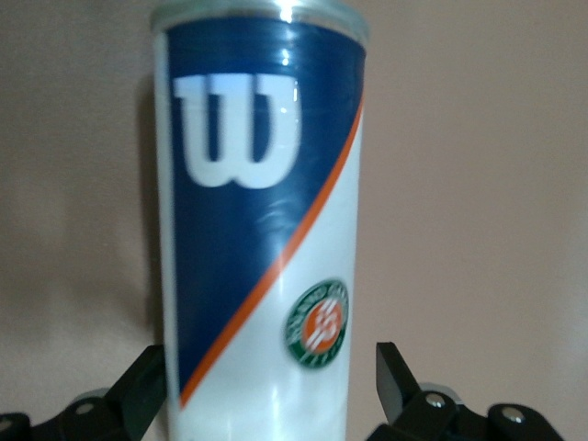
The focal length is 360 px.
To bring the jaws onto the can at (260, 77) vertically in the wrist view, the gripper should travel 108 millimetres up.
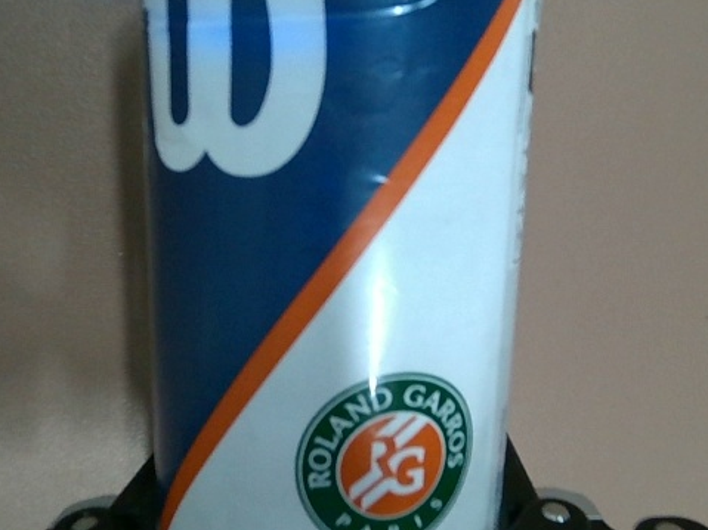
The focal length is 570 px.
To bring the jaws onto the can at (337, 34) vertically in the wrist view, the gripper should travel 99 millimetres up.
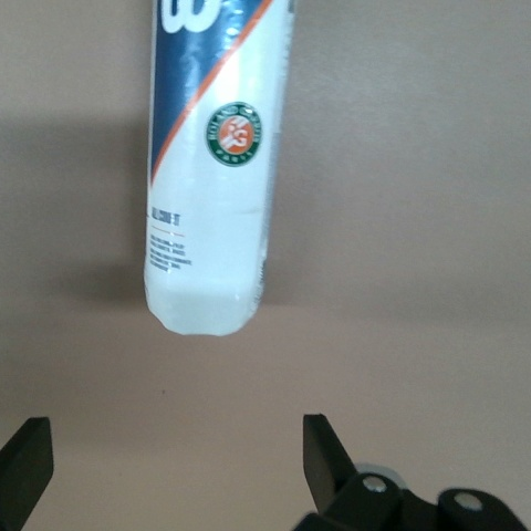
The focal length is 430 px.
To bring the jaws onto the can at (219, 50) vertically in the wrist view, the gripper should travel 155 millimetres up.
